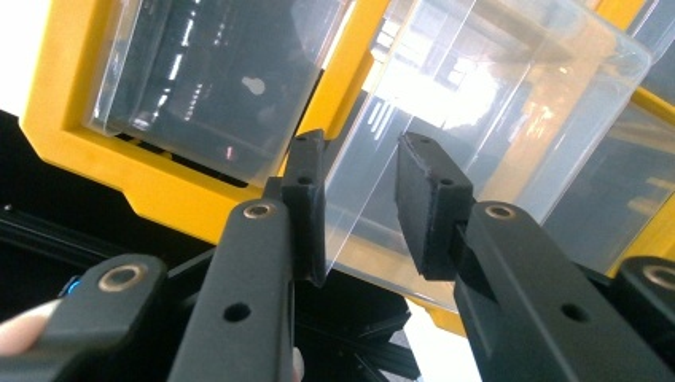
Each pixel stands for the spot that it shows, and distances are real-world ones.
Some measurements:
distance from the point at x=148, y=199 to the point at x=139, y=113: 1.4 in.
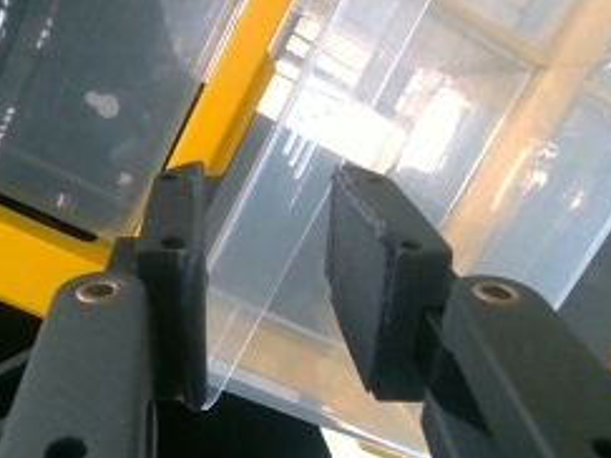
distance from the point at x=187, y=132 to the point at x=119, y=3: 1.7 in.
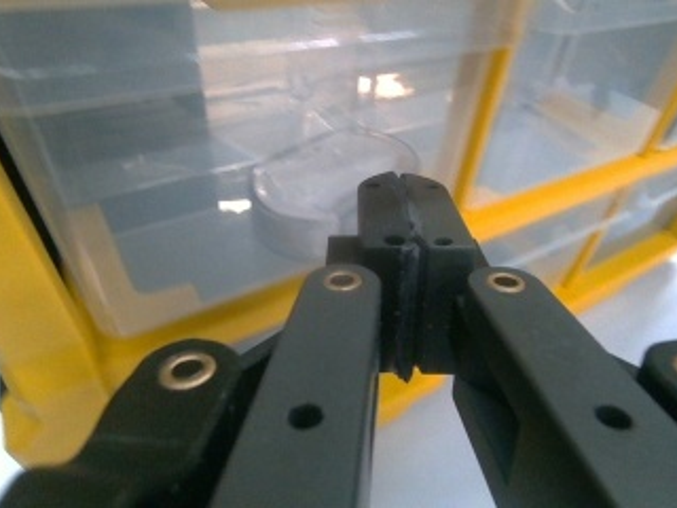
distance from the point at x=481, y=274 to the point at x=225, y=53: 2.6 in.
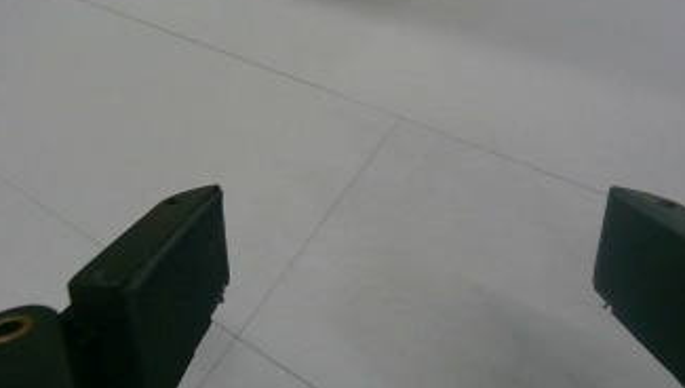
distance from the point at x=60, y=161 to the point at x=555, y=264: 7.0 in.
